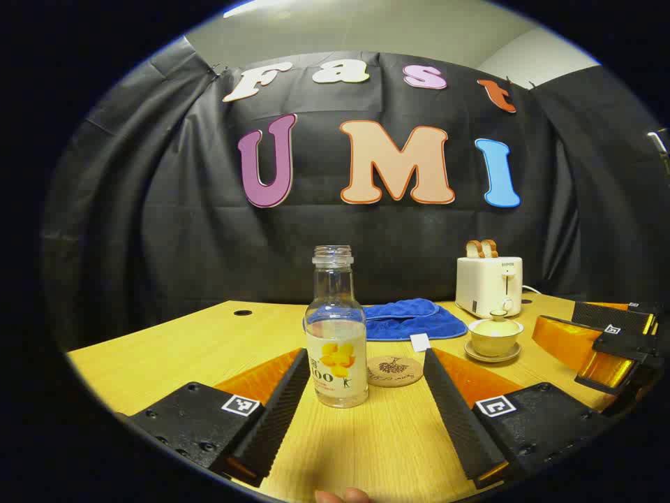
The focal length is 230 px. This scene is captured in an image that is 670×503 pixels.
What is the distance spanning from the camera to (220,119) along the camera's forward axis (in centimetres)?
66.7

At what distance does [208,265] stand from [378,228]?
0.592 m

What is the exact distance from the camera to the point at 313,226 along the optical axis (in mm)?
649

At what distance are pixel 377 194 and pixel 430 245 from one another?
0.767 ft

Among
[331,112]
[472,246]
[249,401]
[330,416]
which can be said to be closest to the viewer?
[249,401]

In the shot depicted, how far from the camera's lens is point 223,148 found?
66.5 cm

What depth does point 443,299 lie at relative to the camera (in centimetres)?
64.0

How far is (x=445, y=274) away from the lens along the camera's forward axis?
627 mm

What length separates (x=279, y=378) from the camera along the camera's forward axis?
0.104 m

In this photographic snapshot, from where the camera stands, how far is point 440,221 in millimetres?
616

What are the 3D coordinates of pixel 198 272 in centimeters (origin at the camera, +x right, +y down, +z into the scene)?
(-50.1, 8.0, 70.1)

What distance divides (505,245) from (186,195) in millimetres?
1167

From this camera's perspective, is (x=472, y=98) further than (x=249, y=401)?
Yes

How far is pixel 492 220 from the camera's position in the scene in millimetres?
600

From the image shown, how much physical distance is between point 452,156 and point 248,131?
0.715m

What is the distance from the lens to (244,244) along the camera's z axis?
0.679 metres

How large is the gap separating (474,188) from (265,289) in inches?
30.92

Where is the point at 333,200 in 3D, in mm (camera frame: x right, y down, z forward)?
(-8, -165, 629)

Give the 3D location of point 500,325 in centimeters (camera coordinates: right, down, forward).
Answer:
(24.6, 12.9, 25.0)

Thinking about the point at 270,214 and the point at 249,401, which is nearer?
the point at 249,401

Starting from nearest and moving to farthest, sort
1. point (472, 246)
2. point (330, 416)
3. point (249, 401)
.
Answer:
point (249, 401) → point (330, 416) → point (472, 246)

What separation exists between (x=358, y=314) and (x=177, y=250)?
80.8 cm
